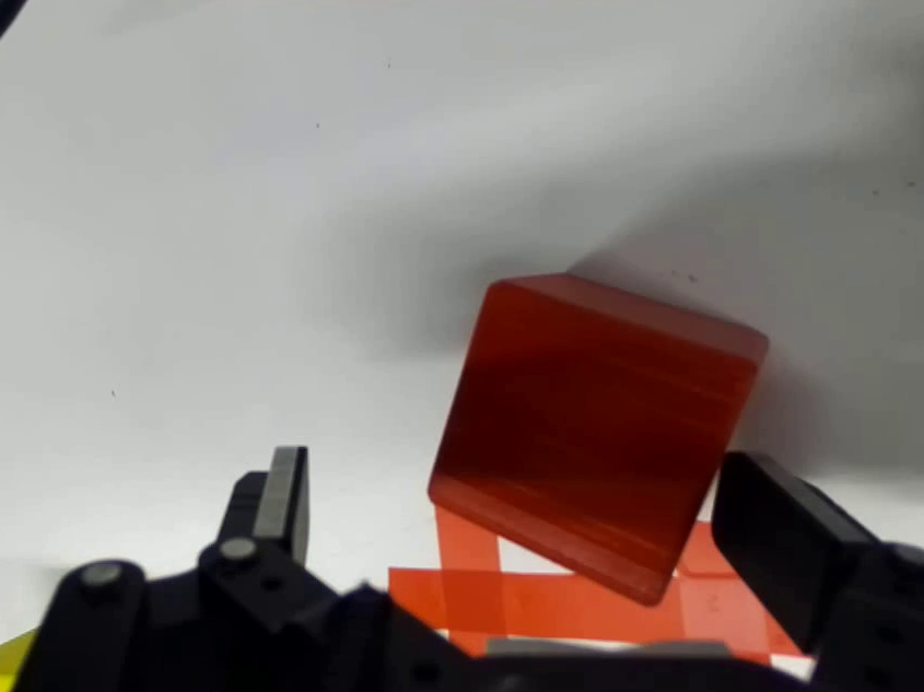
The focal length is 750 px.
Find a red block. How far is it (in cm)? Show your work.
Pixel: (609, 376)
Endpoints: (464, 369), (714, 473)
Size in the image = √((714 - 464)² + (473 - 369)²) = 271 px
True size ≈ 5.2 cm
Depth = focal length × true size / size in the image = 750 × 5.2 / 271 = 14.4 cm
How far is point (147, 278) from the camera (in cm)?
26.0
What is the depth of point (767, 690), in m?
0.082
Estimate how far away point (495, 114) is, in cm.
19.1
